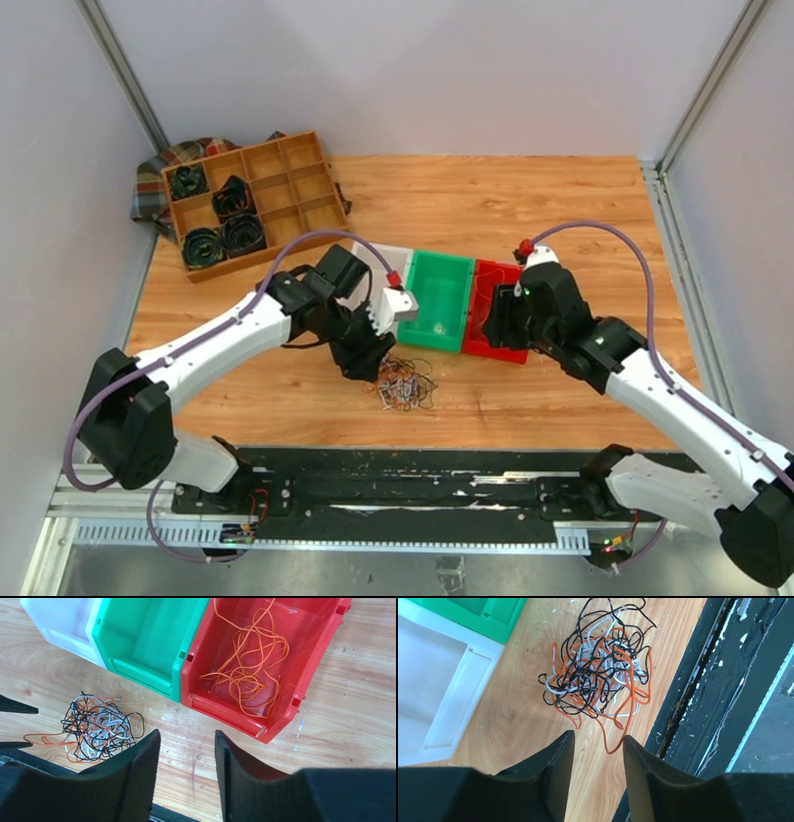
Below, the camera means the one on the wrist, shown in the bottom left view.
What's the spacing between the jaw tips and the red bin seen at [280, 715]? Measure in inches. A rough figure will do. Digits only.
4
